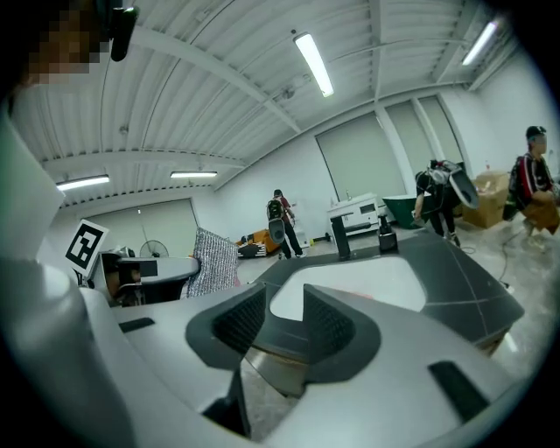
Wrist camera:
[INFO] the surface at (368, 121) depth: 2.17 metres.
[INFO] estimated depth of the surface at (160, 199): 3.08 metres.
[INFO] the surface at (253, 157) observed depth: 3.44 metres.
[INFO] which nearer the surface at (320, 248) vs the scrubber at (213, 262): The scrubber at (213, 262).
[INFO] range delta the surface at (262, 132) minus the surface at (178, 277): 2.44 metres.
[INFO] true distance the scrubber at (213, 262) to the surface at (167, 262): 0.07 metres.
